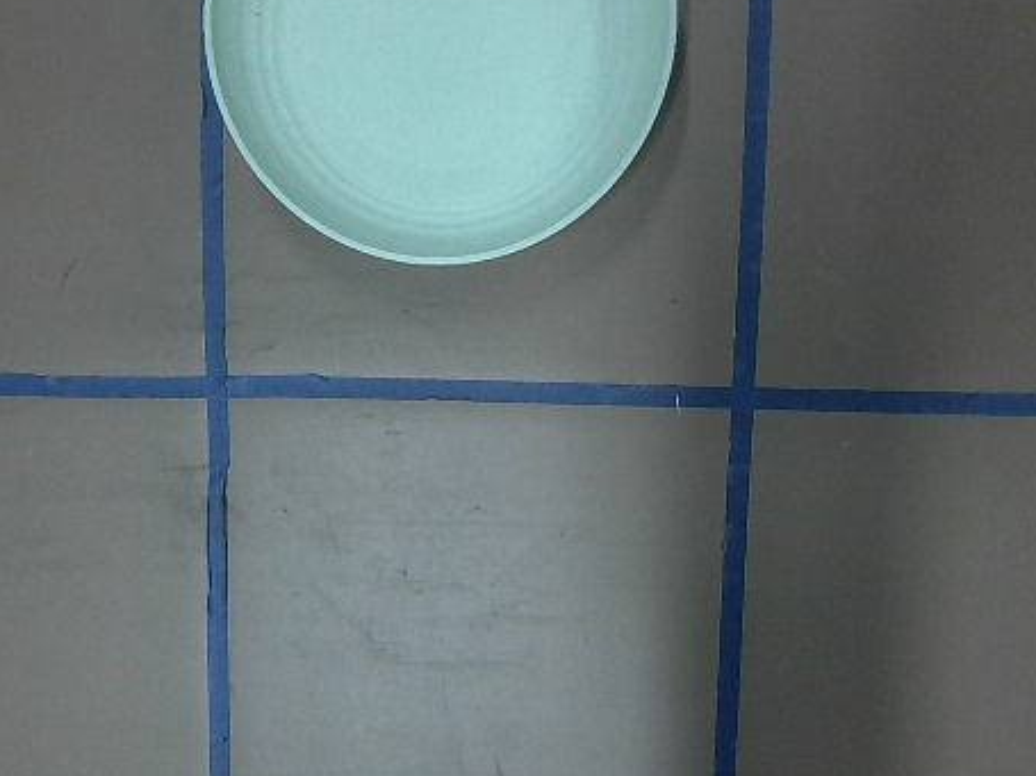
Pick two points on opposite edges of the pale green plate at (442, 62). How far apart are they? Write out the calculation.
True size ≈ 19.4 cm
Edges: (212, 77), (668, 77)
Size in pixels = 668 − 212 = 456 px
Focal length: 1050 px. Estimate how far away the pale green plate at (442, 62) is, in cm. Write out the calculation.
Distance = focal length × true size ÷ size in pixels = 1050 × 19.4 ÷ 456 = 44.7 cm
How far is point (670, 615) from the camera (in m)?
0.49
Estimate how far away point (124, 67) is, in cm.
47.8
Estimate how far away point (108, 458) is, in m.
0.50
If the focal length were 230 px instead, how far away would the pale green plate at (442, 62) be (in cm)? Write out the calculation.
Distance = focal length × true size ÷ size in pixels = 230 × 19.4 ÷ 456 = 9.8 cm
